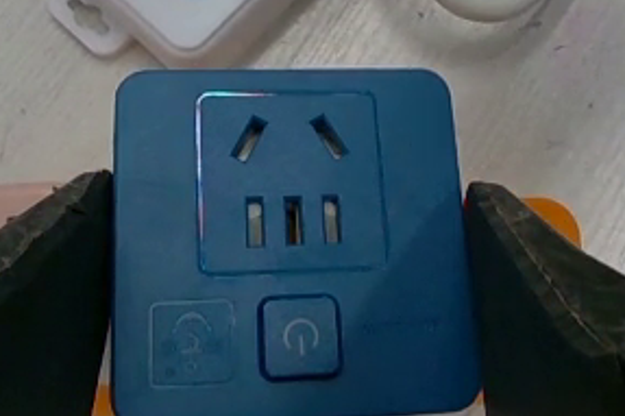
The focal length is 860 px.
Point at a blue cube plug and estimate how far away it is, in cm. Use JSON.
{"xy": [290, 255], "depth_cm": 14.0}
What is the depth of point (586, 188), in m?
0.244
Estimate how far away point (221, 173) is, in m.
0.143
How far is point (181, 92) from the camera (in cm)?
14.7
